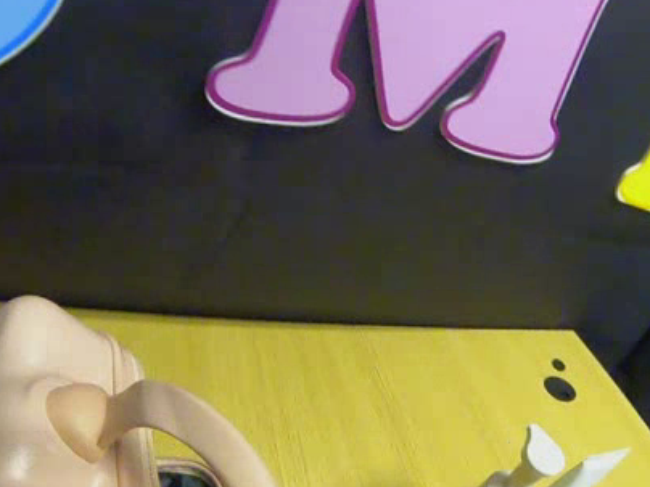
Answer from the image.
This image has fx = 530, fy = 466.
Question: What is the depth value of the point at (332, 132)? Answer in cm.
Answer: It's 46.1 centimeters away.

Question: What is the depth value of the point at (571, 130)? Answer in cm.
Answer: It's 52.4 centimeters away.

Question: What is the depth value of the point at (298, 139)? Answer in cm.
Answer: It's 45.7 centimeters away.

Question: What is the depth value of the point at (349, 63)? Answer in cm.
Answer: It's 41.6 centimeters away.

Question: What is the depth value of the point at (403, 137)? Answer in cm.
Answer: It's 48.2 centimeters away.

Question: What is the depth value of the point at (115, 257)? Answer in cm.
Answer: It's 51.4 centimeters away.

